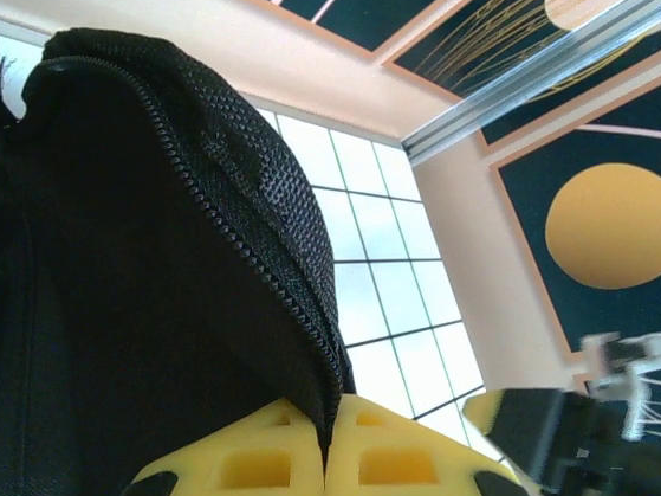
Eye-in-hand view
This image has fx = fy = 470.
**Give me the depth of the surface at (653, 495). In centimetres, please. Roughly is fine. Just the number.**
28

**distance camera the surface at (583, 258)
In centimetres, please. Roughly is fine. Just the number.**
69

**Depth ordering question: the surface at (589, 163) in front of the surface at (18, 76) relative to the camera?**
No.

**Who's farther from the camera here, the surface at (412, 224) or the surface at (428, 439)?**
surface at (412, 224)

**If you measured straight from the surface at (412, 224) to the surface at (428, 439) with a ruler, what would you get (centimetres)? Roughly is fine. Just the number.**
67

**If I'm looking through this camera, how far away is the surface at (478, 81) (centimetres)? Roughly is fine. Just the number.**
73

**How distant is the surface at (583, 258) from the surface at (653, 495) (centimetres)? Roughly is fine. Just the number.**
47

